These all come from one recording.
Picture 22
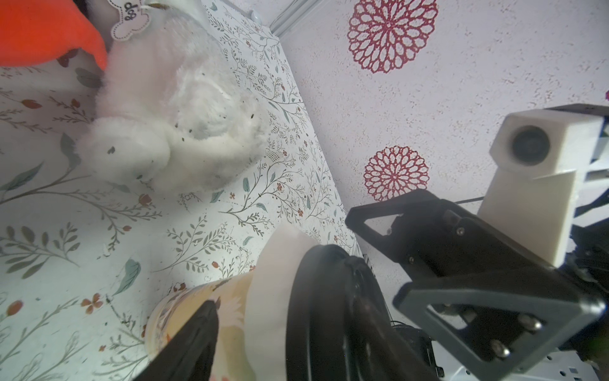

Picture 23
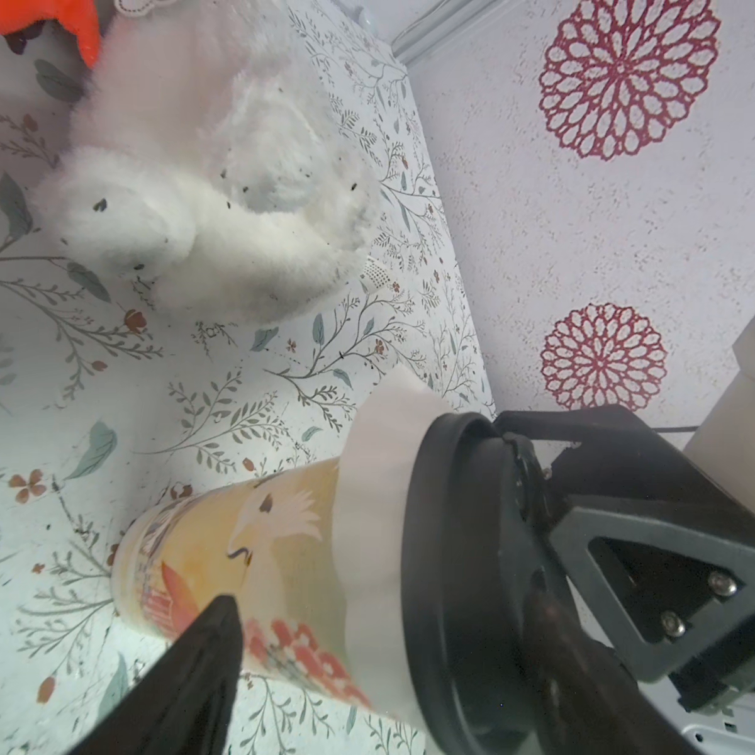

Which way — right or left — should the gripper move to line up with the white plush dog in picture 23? left
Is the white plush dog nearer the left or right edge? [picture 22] left
